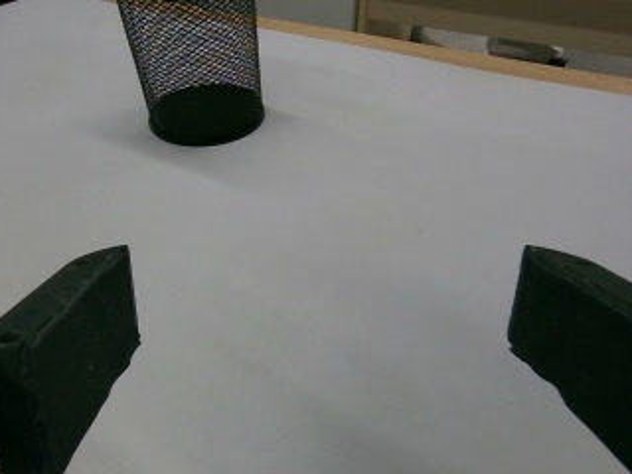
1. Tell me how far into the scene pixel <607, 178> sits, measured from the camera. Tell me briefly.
257 millimeters from the camera.
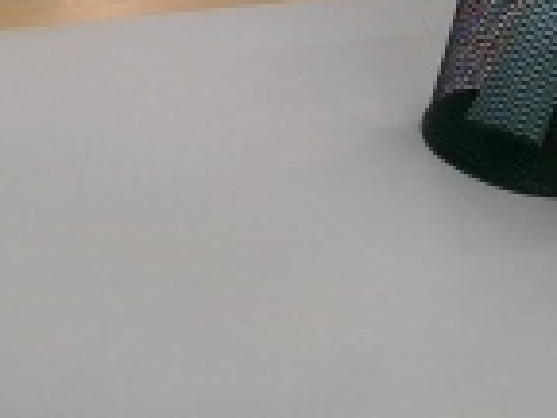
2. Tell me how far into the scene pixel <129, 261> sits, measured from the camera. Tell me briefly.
269 millimeters from the camera.
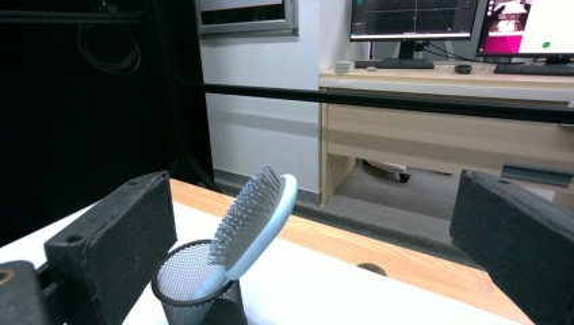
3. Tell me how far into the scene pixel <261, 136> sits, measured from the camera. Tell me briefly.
1690 millimeters from the camera.
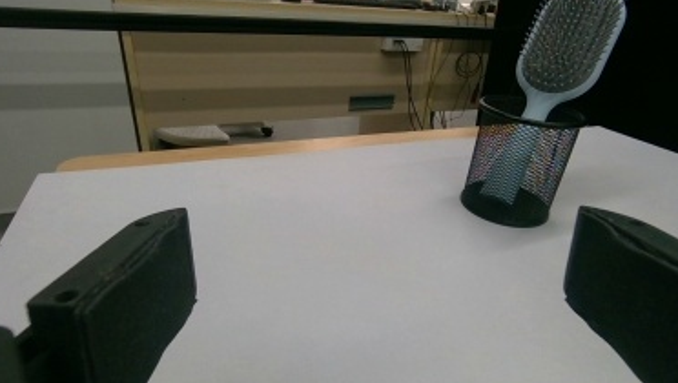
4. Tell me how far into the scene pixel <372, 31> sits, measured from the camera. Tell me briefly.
1206 millimeters from the camera.
